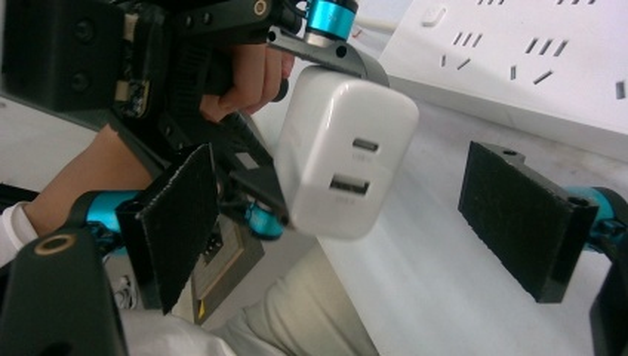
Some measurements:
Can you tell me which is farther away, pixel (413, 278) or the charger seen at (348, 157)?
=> pixel (413, 278)
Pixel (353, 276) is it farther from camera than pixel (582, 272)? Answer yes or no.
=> Yes
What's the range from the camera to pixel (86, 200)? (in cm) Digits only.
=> 8.1
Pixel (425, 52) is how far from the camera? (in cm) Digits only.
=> 19.8
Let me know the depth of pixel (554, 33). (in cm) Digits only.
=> 14.6
